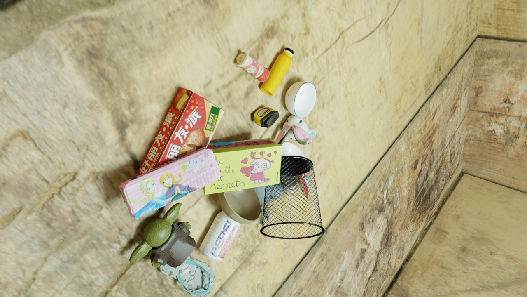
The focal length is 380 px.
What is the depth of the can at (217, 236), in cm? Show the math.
Endpoints: (230, 217), (208, 257)
Physical span ~ 13.5 cm
Span in pixels = sqrt((230 - 208)**2 + (257 - 217)**2) = 46 px
Depth = focal length * physical span / span in pixels = 380 * 13.5 / 46 = 111.5 cm
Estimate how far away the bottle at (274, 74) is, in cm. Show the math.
Endpoints: (290, 48), (265, 93)
Physical span ~ 14.9 cm
Span in pixels = sqrt((290 - 265)**2 + (93 - 48)**2) = 51 px
Depth = focal length * physical span / span in pixels = 380 * 14.9 / 51 = 111.0 cm
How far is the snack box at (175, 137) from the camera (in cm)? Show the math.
Endpoints: (180, 87), (137, 175)
Physical span ~ 23.7 cm
Span in pixels = sqrt((180 - 137)**2 + (175 - 87)**2) = 98 px
Depth = focal length * physical span / span in pixels = 380 * 23.7 / 98 = 91.9 cm
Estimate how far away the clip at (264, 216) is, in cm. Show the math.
Endpoints: (264, 205), (261, 224)
Physical span ~ 6.7 cm
Span in pixels = sqrt((264 - 261)**2 + (224 - 205)**2) = 19 px
Depth = focal length * physical span / span in pixels = 380 * 6.7 / 19 = 134.0 cm
